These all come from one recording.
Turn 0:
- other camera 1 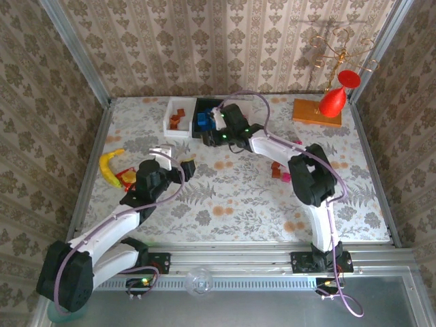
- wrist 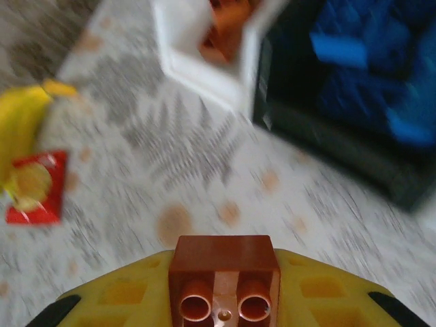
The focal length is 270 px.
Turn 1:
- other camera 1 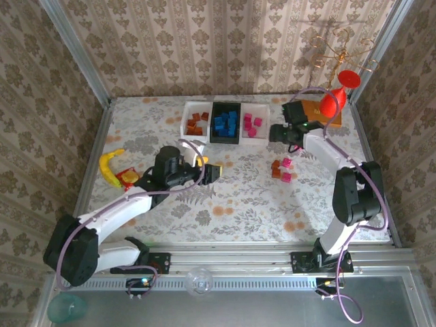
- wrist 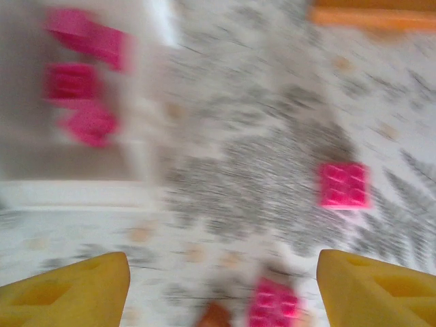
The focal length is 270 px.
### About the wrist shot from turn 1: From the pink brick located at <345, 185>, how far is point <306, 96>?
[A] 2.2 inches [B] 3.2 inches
[B]

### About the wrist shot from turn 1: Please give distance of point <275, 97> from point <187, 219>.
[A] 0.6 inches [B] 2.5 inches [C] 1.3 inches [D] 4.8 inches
[D]

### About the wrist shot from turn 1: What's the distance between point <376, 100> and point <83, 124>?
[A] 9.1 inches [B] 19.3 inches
[A]

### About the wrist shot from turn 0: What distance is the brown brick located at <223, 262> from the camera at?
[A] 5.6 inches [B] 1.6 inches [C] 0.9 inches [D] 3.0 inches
[D]

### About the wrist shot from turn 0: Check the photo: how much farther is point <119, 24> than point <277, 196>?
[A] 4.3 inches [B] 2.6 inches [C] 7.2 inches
[C]

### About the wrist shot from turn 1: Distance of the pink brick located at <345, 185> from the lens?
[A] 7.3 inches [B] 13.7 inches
[A]

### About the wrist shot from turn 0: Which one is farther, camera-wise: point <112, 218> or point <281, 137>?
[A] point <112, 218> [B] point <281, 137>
[A]

